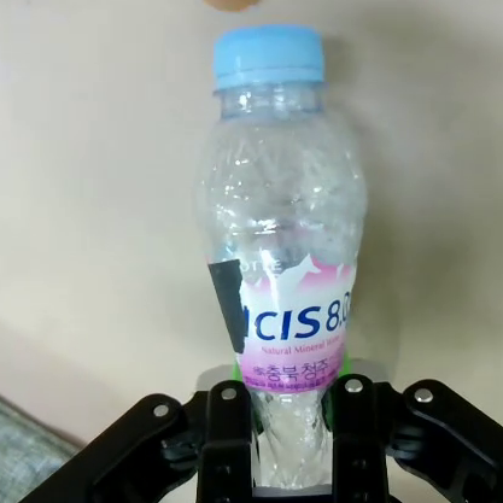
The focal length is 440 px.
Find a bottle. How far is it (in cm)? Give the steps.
Position in the image: (282, 192)
Edge pixels: (208, 256), (356, 256)
Size in pixels = 356 − 208 = 148 px
Real size ≈ 3.4 cm
Distance from the camera = focal length × real size ÷ size in pixels = 440 × 3.4 ÷ 148 = 10.1 cm
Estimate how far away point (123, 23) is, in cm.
15.4
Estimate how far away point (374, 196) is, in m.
0.151
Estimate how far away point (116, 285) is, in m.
0.182
